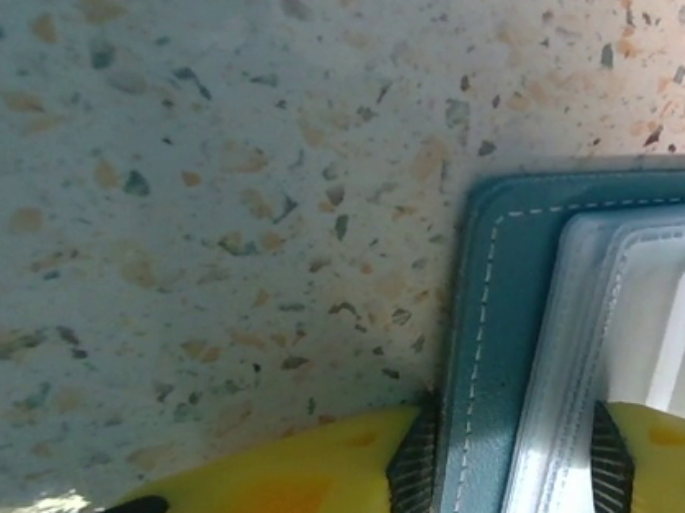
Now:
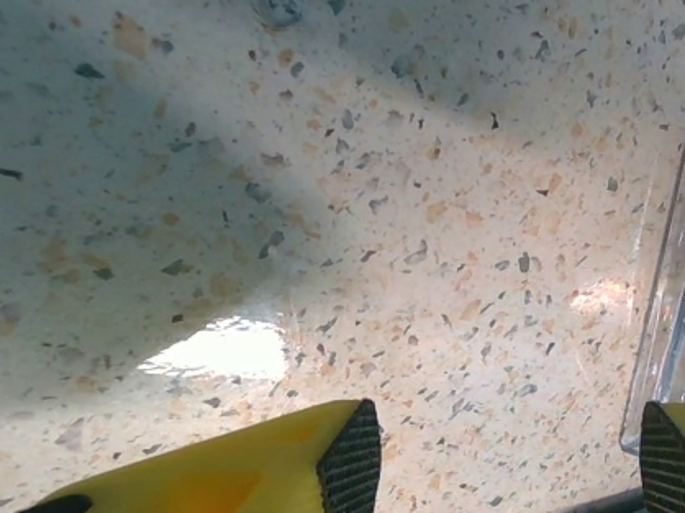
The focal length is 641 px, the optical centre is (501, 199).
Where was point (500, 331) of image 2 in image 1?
out of view
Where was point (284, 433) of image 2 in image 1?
on the gripper
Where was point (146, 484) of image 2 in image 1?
on the gripper
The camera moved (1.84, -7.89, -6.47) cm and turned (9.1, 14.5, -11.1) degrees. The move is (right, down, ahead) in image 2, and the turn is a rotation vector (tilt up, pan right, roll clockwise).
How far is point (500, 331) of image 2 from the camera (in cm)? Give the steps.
In image 1: out of view, so can't triangulate
Depth ≈ 13.9 cm
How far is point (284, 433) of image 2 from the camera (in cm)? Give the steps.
In image 1: it moves with the camera, so can't triangulate
Depth ≈ 7.7 cm
